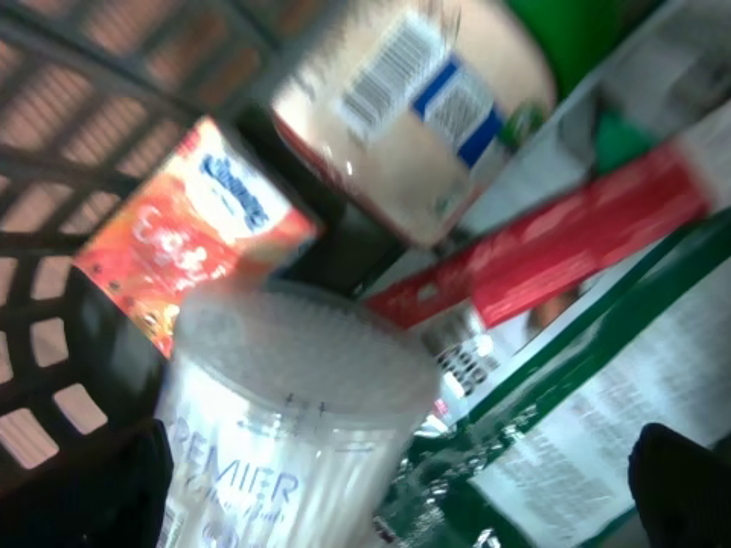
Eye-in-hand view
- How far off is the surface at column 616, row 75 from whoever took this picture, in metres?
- 0.163 metres
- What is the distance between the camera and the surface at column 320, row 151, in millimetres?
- 128 millimetres
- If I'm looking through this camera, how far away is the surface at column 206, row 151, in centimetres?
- 16.9 centimetres
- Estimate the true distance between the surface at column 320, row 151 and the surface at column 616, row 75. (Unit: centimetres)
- 11.0 centimetres
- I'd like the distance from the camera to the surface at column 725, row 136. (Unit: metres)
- 0.154 metres
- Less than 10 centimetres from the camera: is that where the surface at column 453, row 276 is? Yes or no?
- no
